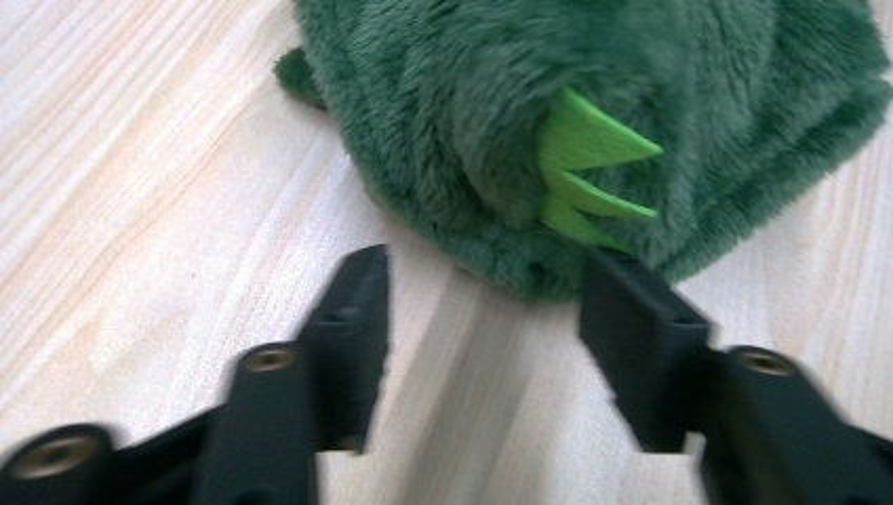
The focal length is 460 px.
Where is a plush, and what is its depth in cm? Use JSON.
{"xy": [563, 127], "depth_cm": 8.7}
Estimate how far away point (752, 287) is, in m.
0.140
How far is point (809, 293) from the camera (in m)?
0.140
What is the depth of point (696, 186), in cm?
11.3
